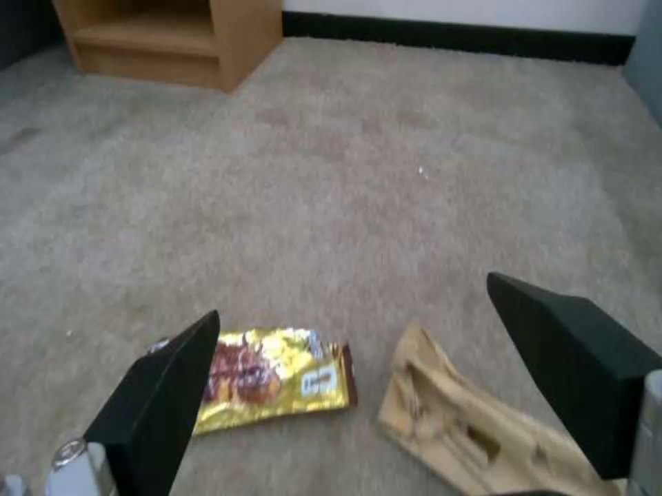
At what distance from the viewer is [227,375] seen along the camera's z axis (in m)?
0.286

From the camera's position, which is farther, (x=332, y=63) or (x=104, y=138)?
(x=332, y=63)

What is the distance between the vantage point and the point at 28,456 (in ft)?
0.852

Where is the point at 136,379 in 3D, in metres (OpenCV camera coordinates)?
(-0.051, 0.027, 0.087)

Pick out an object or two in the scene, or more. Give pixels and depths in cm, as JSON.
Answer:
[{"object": "gold-brown snack wrapper", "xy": [276, 376], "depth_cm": 28.2}, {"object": "tan crumpled wrapper", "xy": [462, 419], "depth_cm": 23.4}]

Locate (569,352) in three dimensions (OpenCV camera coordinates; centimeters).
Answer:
(6.2, 2.1, 8.7)

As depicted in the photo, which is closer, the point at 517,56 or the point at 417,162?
the point at 417,162

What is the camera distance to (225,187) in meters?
0.484

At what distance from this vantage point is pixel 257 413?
0.268 meters

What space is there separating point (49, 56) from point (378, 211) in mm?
925

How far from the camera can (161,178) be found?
501 mm

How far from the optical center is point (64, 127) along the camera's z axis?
1.990ft

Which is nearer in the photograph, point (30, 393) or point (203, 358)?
point (203, 358)

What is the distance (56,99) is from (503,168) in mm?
850

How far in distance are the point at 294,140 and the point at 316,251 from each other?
21.7 cm

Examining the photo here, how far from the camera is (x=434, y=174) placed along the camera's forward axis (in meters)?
0.498

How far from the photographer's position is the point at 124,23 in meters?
0.770

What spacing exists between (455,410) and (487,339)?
113 mm
